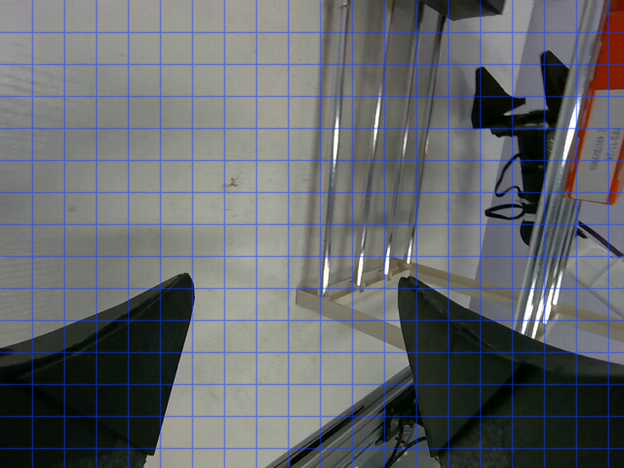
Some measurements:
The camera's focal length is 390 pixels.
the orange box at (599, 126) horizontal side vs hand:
Right
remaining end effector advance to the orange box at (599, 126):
4 in
